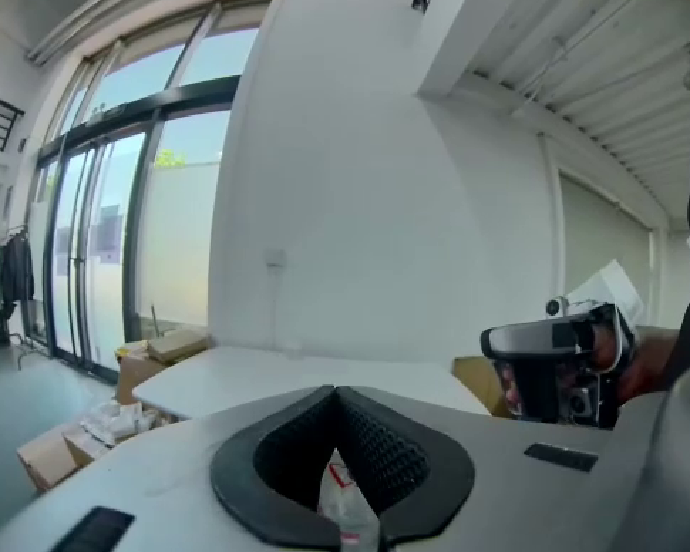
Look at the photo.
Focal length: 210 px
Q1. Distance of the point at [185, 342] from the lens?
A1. ~89 centimeters.

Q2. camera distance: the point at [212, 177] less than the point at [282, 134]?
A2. No.

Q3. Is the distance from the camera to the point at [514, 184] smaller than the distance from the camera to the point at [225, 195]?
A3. No.

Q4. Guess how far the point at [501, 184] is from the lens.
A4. ~122 centimeters.

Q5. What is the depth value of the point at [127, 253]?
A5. ~121 centimeters.

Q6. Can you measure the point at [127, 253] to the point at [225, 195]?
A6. ~108 centimeters.

